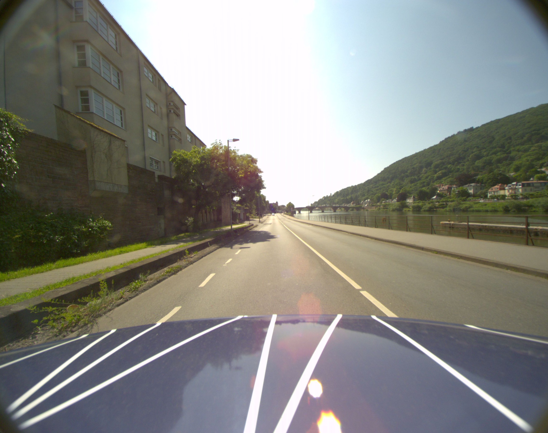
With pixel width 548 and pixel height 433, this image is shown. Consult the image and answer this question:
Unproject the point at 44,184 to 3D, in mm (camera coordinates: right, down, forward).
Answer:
(-8517, -1271, 7122)

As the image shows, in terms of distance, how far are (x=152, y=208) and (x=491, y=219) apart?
18110 mm

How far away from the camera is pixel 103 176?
30.2 ft

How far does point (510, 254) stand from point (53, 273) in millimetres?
14084

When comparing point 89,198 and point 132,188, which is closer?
point 89,198

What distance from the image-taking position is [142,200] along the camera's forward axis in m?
12.4

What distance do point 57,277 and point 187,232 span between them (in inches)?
487

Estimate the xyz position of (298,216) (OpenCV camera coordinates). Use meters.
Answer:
(8.57, -0.79, 69.62)

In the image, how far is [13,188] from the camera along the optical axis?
19.9 ft

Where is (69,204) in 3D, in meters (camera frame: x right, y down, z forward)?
(-8.50, -0.60, 7.95)

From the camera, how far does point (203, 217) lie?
76.7ft

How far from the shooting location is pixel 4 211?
19.5 feet

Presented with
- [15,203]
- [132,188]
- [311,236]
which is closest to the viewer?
[15,203]

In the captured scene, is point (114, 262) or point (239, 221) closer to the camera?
point (114, 262)

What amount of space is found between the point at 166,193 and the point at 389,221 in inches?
671

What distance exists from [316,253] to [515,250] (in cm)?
678

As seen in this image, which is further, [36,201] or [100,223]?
[100,223]

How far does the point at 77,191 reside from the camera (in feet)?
27.1

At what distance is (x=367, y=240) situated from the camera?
40.1 ft

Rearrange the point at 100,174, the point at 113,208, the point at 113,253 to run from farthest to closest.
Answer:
1. the point at 113,208
2. the point at 100,174
3. the point at 113,253

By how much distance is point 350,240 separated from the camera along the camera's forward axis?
12.4 meters

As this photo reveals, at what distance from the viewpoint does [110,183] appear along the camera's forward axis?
9.60m

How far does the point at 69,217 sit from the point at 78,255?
1.70m
